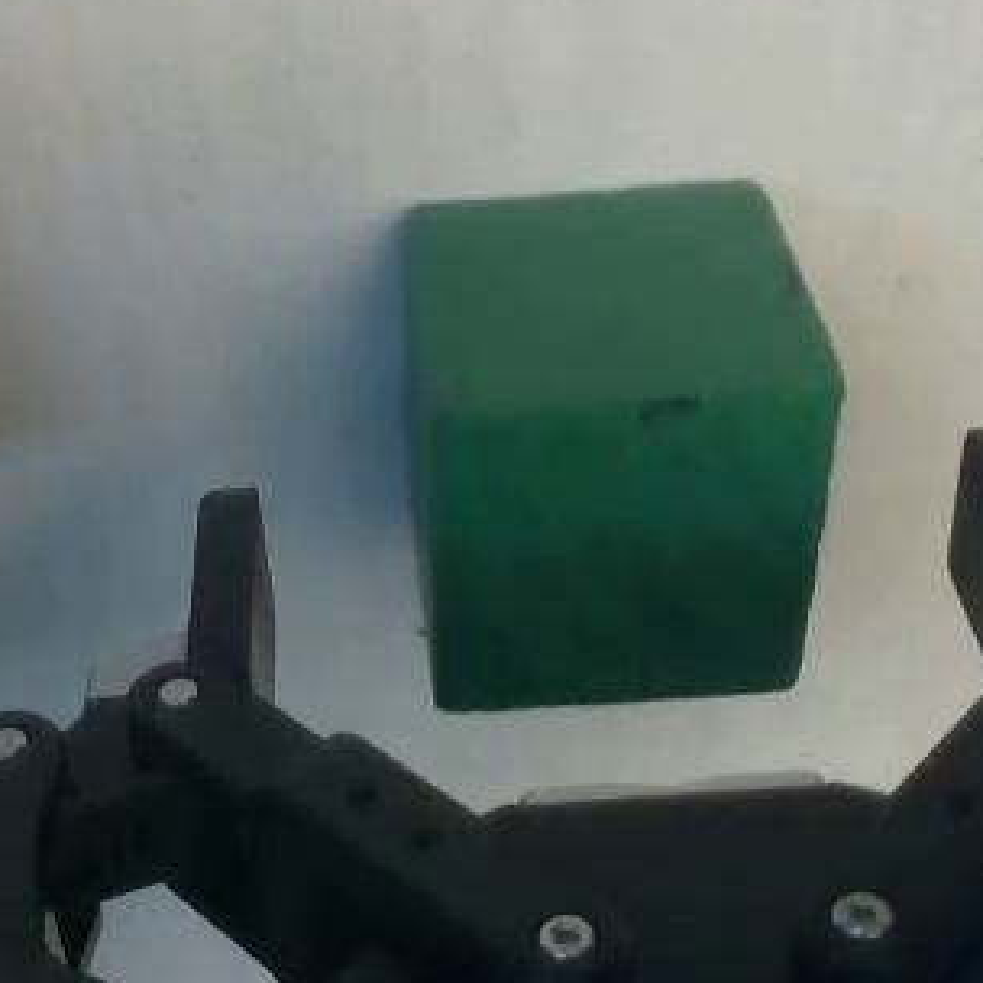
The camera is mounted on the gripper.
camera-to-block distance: 9.2 inches
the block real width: 2.0 inches
